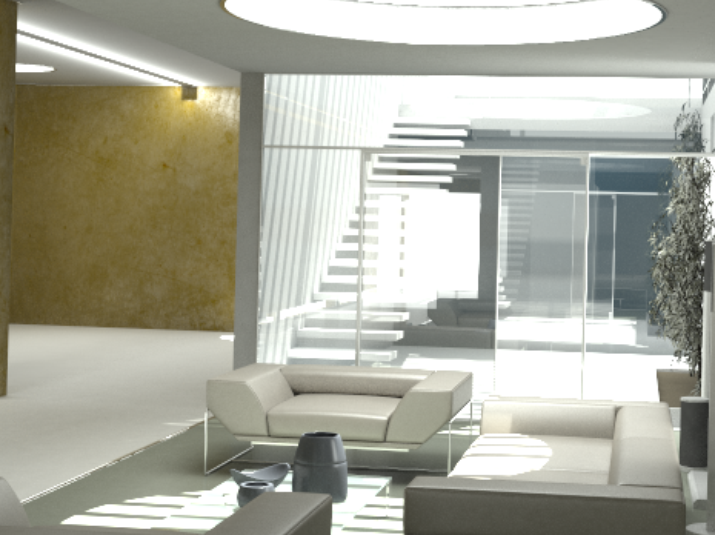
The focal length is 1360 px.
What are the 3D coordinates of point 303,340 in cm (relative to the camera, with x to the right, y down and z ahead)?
(-42, 58, 1091)

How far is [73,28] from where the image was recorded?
43.0 feet

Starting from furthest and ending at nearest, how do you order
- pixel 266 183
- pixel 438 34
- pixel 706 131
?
pixel 266 183 → pixel 706 131 → pixel 438 34

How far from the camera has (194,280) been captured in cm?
1856

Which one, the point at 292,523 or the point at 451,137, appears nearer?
the point at 292,523

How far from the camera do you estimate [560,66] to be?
9859mm

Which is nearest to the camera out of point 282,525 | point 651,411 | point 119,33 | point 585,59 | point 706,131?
point 282,525

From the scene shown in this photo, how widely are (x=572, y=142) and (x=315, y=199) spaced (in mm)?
2079

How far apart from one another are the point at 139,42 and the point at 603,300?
20.9ft

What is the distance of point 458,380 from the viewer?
8.35 meters

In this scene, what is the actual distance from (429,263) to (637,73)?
2.17 metres

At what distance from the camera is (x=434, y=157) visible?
10.6 m

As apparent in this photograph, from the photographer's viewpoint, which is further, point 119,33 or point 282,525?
point 119,33

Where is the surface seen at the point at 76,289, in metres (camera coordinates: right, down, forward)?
(-3.83, 0.30, 18.91)

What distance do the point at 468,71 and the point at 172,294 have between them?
911cm

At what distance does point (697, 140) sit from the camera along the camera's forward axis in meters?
10.2

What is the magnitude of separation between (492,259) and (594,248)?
619 centimetres

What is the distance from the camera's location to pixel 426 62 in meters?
9.84

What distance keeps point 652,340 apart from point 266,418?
9171 millimetres

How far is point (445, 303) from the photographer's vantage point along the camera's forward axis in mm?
10630

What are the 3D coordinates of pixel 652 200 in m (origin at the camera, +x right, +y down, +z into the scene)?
(3.57, -0.81, 16.28)

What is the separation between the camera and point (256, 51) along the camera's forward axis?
31.3 ft

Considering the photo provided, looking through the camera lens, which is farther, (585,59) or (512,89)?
(512,89)
